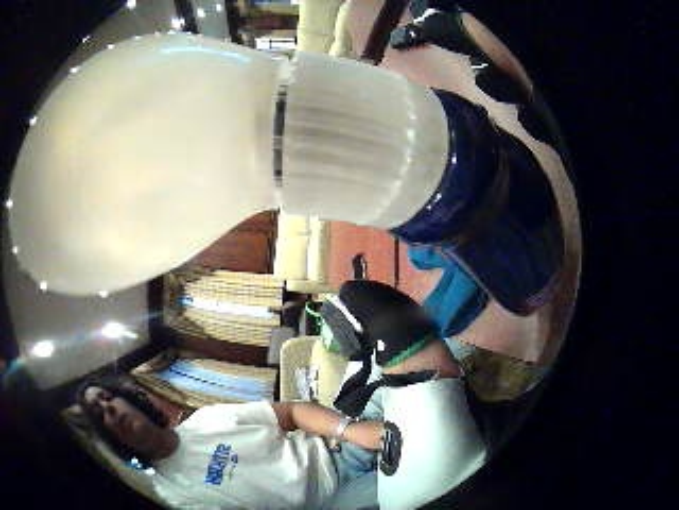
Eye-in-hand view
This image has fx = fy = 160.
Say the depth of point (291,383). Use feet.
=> 3.0ft
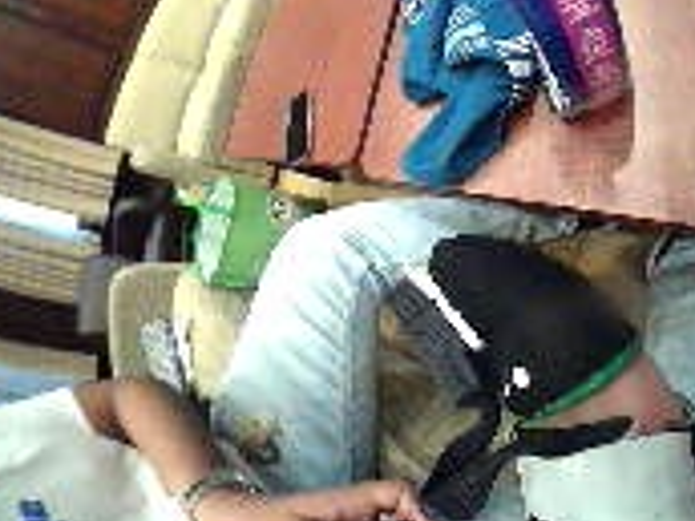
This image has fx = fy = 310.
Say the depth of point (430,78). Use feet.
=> 1.1ft
